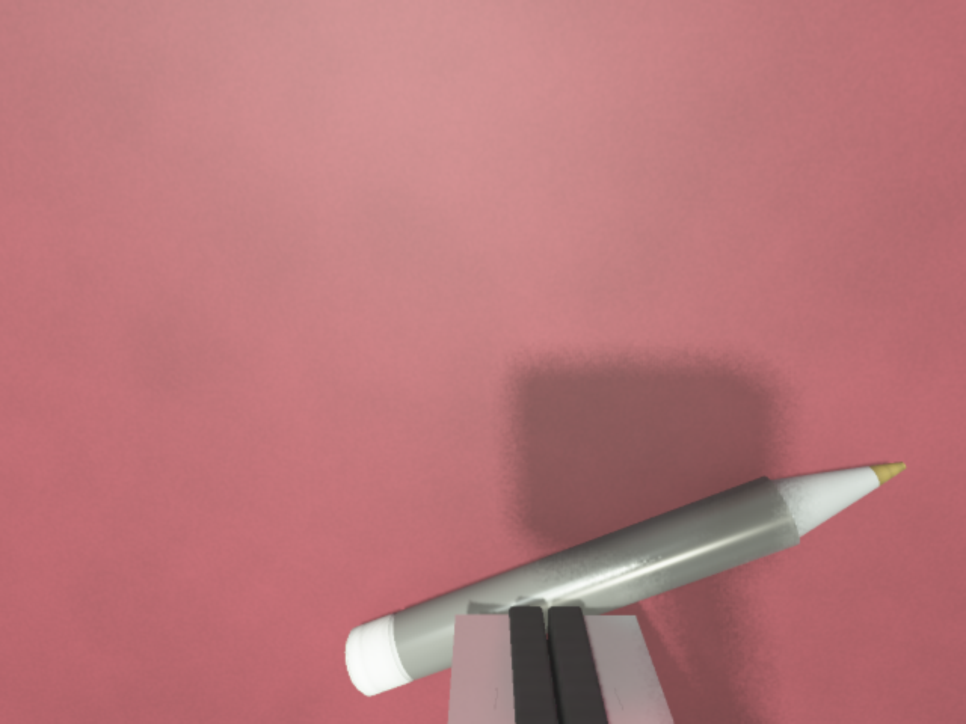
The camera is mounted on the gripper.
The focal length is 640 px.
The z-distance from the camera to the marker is 107 millimeters.
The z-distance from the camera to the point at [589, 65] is 98 millimeters.
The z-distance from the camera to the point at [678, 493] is 115 millimeters.
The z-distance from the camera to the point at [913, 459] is 112 millimeters.
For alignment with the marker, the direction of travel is right.
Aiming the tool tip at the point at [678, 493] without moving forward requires 25 millimeters to the right and 24 millimeters up.
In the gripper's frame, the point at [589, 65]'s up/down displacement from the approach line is 95 millimeters up.
